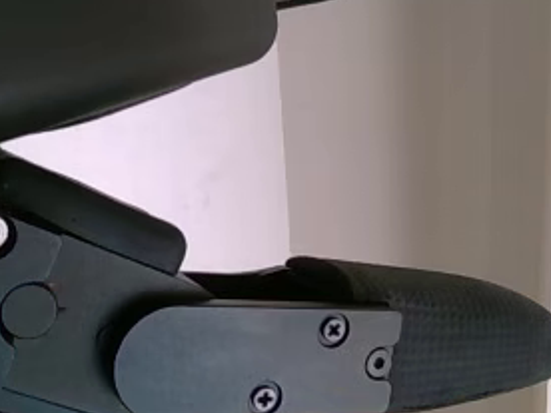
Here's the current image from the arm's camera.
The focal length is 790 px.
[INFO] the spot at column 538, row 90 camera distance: 34.3 centimetres.
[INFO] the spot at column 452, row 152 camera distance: 36.2 centimetres.
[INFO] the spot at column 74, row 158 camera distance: 20.9 centimetres.
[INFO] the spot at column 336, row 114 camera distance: 37.1 centimetres.
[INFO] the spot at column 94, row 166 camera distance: 21.9 centimetres.
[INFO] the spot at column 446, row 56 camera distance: 35.2 centimetres.
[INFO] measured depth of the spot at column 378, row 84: 36.3 centimetres.
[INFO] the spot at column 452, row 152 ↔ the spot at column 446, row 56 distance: 4.3 centimetres.
